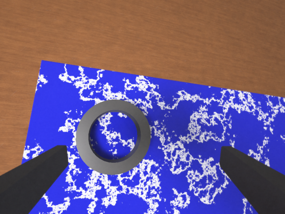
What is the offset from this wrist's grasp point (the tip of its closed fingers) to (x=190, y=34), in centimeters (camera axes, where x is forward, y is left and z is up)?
(118.2, -44.0, 69.3)

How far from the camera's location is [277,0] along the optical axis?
1746mm

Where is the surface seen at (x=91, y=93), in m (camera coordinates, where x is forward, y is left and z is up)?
(0.230, 0.084, 0.022)

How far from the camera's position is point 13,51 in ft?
2.865

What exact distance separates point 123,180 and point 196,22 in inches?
60.30

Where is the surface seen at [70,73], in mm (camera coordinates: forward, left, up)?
(226, 117, 54)

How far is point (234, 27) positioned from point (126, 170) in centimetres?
182.9

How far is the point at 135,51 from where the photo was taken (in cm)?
109.9

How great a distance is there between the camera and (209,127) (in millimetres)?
279

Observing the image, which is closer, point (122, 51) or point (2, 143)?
point (2, 143)

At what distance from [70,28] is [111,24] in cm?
29.7

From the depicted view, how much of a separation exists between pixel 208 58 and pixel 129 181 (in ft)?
4.453

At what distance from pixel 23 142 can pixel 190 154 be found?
957 millimetres

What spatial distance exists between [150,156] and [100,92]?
0.447ft

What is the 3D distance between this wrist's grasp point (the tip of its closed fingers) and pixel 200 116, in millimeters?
215

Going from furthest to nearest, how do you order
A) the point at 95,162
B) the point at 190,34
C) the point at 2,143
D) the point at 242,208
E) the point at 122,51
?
the point at 190,34, the point at 122,51, the point at 2,143, the point at 242,208, the point at 95,162

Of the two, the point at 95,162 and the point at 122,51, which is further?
the point at 122,51

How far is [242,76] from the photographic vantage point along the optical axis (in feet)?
4.475

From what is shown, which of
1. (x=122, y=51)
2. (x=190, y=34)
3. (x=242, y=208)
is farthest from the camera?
(x=190, y=34)

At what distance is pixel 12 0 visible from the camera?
0.922 meters

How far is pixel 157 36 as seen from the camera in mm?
1177

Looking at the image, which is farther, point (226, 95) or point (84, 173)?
point (226, 95)

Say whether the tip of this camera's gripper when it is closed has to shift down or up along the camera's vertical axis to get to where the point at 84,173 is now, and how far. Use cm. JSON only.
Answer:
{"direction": "down", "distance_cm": 6.5}

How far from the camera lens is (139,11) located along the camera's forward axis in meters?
1.172

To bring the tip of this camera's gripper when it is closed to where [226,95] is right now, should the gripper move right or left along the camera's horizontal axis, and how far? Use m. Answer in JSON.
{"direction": "right", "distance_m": 0.182}

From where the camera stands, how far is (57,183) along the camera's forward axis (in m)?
0.197

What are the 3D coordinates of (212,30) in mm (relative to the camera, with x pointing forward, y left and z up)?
(1359, -675, 740)
